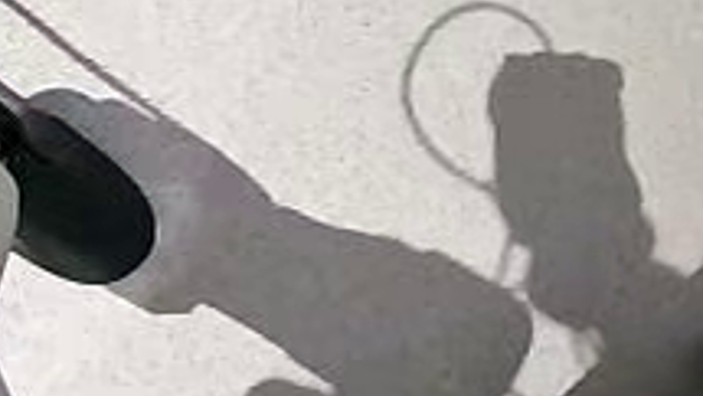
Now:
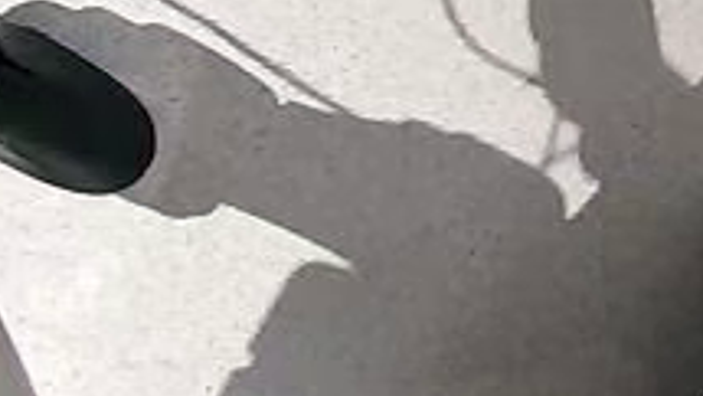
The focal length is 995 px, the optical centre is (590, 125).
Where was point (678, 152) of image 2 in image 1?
[659, 293]
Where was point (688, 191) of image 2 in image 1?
[660, 330]
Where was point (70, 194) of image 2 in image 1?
[61, 281]
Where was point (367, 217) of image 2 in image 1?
[346, 330]
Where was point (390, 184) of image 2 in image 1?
[375, 299]
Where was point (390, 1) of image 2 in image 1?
[400, 121]
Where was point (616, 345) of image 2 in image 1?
out of view
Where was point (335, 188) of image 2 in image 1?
[321, 297]
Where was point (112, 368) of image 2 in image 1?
out of view
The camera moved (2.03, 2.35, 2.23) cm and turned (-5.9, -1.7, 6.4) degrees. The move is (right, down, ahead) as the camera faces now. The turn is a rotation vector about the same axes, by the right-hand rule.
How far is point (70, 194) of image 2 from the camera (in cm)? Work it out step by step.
Same point in image 1: (61, 281)
Lens distortion: too large to triangulate
Depth by eye ≈ 63.0 cm
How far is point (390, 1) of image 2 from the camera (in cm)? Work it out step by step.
Same point in image 1: (400, 121)
Lens distortion: small
Without the rotation = (400, 121) rotated by (5.9, 1.7, -6.4) degrees = (425, 38)
Disparity in y = 38 - 1 = 37 px
Pixels from centre = 38 - 125 = -87 px
Depth = (focal length * move down - pixels from centre * move ahead) / disparity = (995 * 2.35 - (-87) * 2.23) / 37 = (2338.25 - (-194.01)) / 37 = 2532.26 / 37 = 68.4 cm
